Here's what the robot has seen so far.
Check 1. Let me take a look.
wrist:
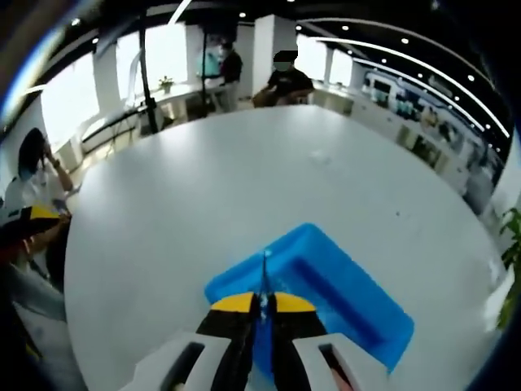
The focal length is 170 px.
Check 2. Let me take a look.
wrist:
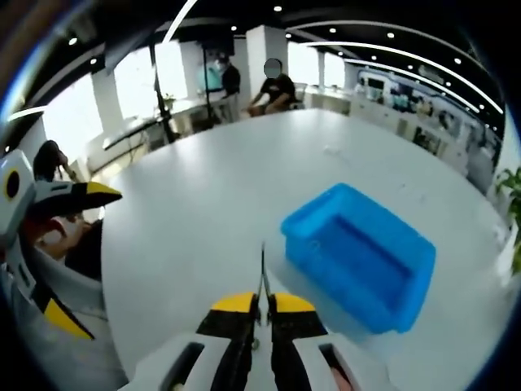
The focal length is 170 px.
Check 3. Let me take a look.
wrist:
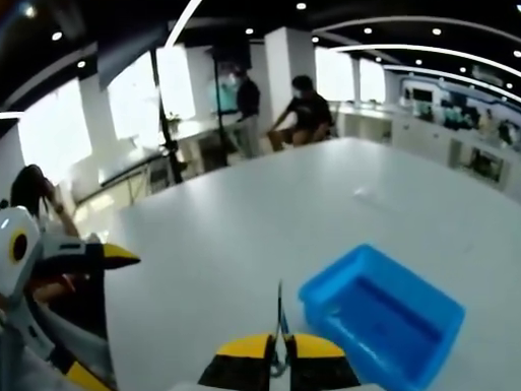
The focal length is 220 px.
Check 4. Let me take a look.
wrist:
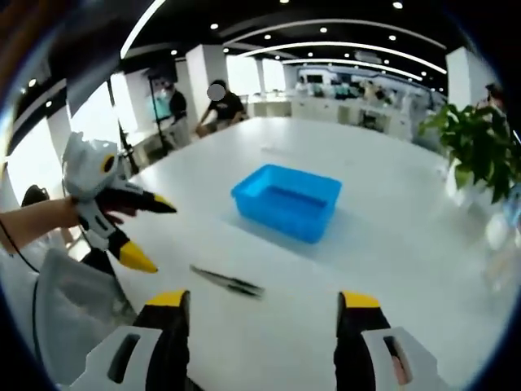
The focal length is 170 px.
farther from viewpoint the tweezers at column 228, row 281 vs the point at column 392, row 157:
The point at column 392, row 157
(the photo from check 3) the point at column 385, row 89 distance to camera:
498.4 centimetres
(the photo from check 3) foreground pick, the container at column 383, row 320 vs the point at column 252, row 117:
The container at column 383, row 320
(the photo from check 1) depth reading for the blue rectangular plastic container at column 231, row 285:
14.0 centimetres
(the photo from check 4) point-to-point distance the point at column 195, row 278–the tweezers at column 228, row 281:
5.3 centimetres
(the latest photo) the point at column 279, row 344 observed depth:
15.2 centimetres
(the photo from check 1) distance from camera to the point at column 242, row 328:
6.1 centimetres
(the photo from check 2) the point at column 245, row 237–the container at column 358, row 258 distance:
15.5 centimetres
